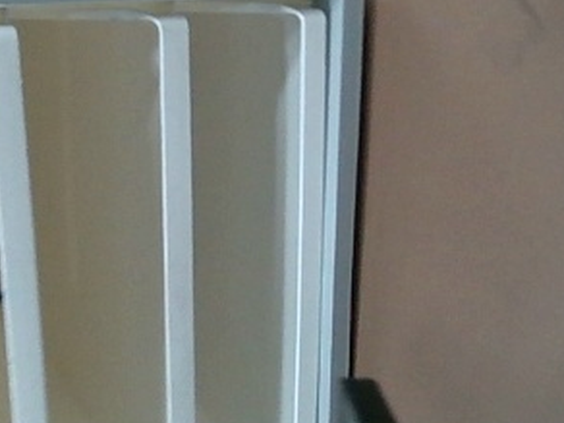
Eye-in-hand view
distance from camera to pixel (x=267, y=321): 0.359 m
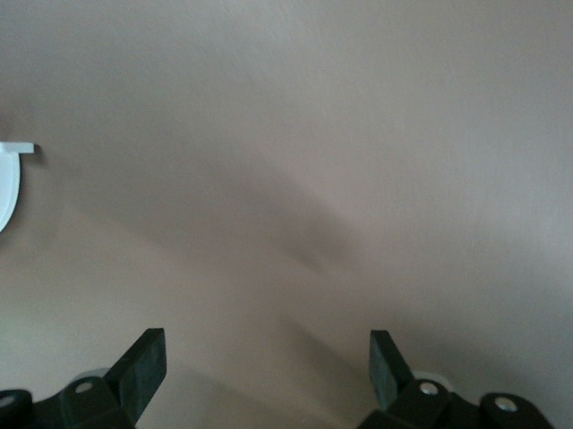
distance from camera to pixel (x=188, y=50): 0.217 m
